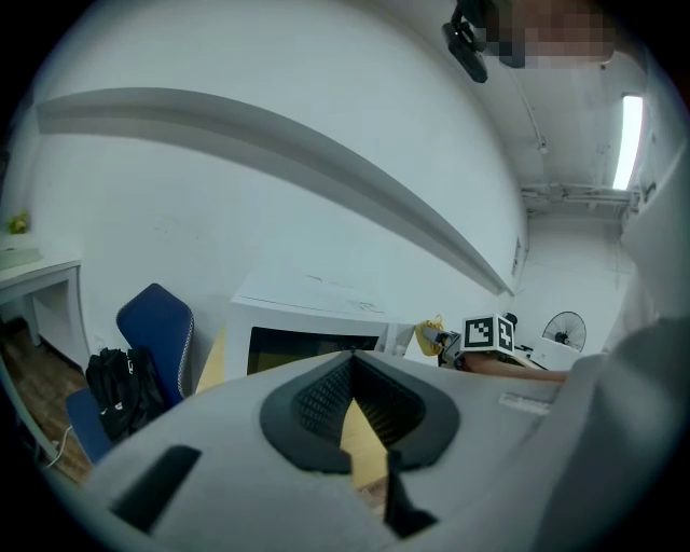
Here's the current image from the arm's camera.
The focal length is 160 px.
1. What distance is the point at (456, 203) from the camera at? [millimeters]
About 813 mm
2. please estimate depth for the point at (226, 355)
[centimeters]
About 22.5 cm
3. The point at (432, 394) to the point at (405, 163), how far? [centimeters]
About 80.1 cm
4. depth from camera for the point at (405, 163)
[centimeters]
About 61.1 cm
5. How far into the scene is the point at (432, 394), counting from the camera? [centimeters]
About 5.6 cm
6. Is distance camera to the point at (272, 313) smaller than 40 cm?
Yep
